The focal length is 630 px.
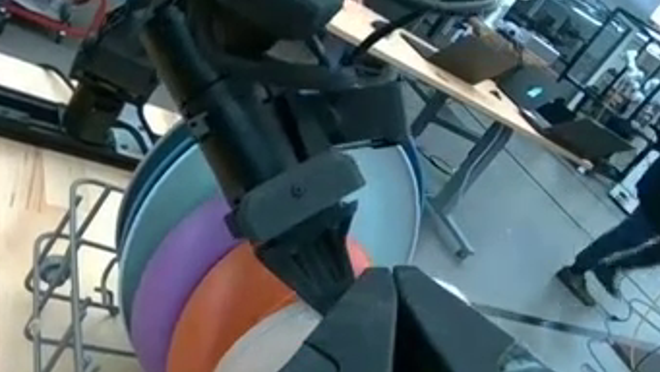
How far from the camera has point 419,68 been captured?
2.511m

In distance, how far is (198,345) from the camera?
0.362m

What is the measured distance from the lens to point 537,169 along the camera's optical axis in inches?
204.98

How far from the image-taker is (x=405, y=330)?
85 mm

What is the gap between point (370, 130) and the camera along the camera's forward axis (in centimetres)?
34.9

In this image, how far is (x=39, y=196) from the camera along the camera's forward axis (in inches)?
24.37

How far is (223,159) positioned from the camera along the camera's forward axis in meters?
0.327

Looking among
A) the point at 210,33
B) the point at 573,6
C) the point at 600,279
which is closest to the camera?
the point at 210,33

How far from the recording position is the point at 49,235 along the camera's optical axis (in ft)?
1.862

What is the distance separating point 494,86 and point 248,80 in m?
3.022

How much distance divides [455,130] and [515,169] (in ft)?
5.424

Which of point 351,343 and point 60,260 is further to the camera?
point 60,260

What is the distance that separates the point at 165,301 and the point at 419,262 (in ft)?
8.361

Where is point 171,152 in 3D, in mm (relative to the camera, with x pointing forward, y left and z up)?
(432, 109, 23)

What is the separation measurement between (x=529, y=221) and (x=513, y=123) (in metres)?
1.680

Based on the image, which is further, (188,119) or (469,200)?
(469,200)

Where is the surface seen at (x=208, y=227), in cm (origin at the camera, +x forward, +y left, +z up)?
(40.4, 7.8, -2.7)

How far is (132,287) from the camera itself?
0.423 m

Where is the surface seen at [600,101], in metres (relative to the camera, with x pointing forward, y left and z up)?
(4.972, -2.159, 0.672)

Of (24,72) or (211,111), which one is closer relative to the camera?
(211,111)

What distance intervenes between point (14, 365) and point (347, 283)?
28.4 cm

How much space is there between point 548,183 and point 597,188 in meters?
0.682

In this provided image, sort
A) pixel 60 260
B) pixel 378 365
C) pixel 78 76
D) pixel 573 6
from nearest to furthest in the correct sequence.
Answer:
1. pixel 378 365
2. pixel 60 260
3. pixel 78 76
4. pixel 573 6
